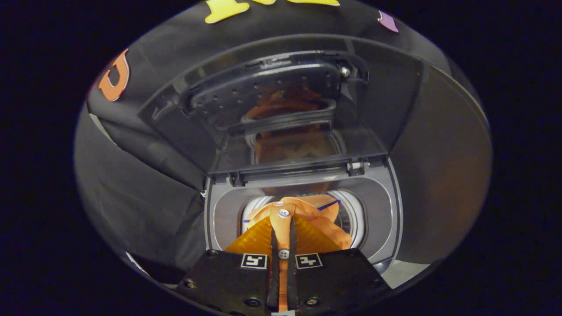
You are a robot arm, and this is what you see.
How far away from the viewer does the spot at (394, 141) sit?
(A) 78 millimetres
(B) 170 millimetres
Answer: (B)
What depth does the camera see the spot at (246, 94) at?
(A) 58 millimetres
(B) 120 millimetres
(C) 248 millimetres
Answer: (B)
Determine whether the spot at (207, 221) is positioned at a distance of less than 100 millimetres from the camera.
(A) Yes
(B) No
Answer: (B)
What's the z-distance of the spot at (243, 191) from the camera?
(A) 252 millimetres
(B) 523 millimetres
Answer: (A)
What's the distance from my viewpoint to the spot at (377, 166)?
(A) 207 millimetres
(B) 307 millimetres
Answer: (A)
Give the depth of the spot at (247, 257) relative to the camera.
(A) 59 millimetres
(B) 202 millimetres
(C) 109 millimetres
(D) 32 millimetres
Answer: (A)
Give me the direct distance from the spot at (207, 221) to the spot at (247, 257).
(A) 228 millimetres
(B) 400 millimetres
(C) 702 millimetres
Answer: (A)
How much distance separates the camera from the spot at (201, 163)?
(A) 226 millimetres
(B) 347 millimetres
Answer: (A)
